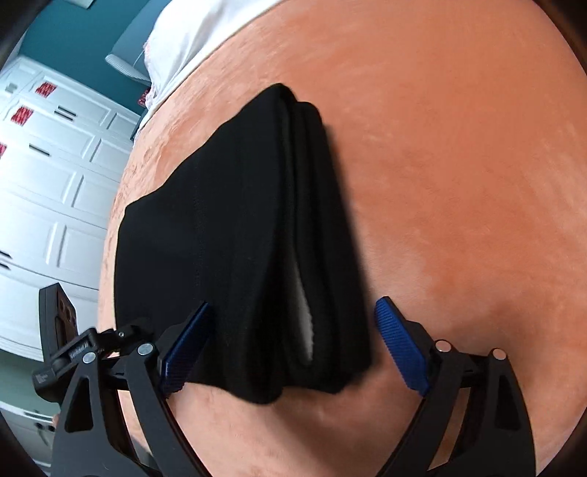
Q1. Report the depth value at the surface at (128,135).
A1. 1.425 metres

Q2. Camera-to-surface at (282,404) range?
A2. 0.116 metres

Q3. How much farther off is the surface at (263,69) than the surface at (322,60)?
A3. 0.073 metres

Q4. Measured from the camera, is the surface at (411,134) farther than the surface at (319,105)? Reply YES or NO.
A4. NO

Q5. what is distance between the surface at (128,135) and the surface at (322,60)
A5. 2.021 metres

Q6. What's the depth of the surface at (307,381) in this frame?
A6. 0.099 metres

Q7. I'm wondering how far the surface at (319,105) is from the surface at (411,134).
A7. 0.092 metres

